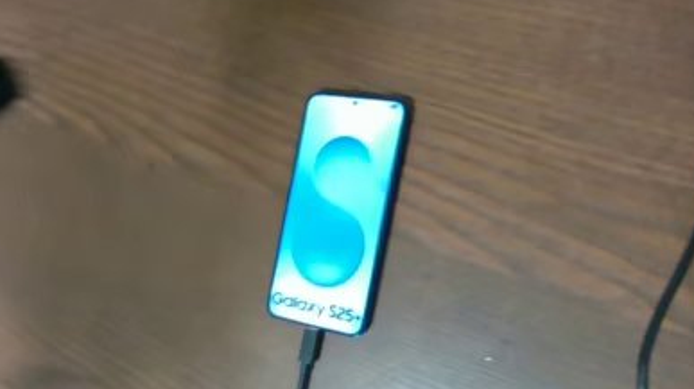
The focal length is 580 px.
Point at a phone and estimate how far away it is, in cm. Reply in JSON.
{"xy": [355, 122], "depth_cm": 38.6}
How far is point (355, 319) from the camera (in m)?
0.381
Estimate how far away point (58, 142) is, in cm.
48.1
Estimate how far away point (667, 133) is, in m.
0.334
